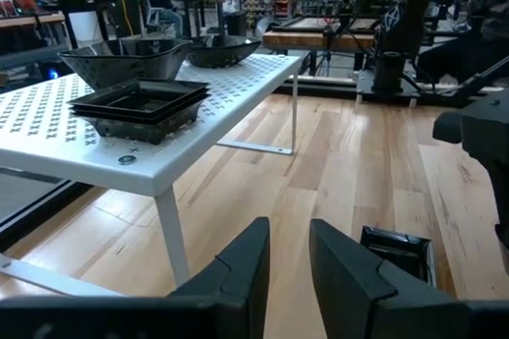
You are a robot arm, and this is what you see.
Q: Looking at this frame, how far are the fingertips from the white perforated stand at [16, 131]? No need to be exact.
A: 209 mm
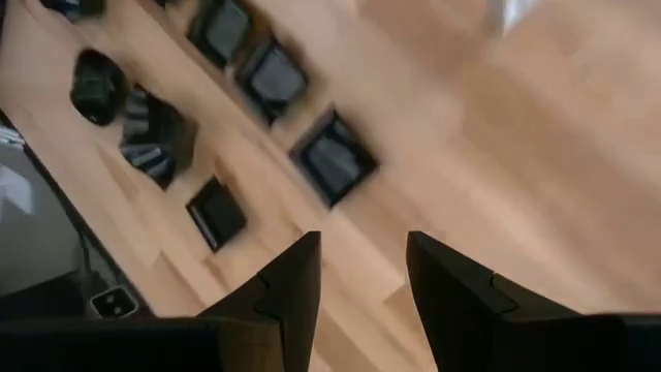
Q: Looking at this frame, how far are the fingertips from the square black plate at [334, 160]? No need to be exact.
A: 179 mm
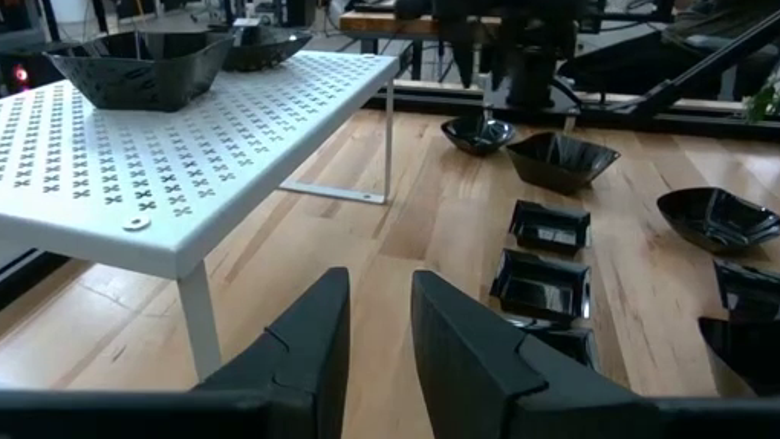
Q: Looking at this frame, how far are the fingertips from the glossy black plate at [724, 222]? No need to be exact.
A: 436 mm
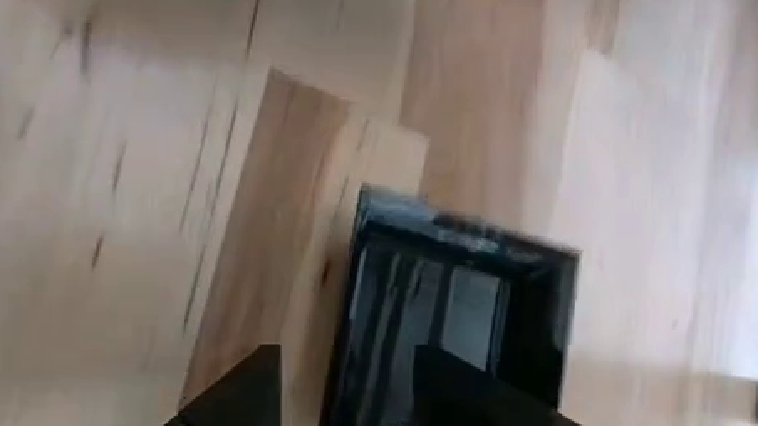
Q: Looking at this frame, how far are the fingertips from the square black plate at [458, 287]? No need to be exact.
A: 43 mm
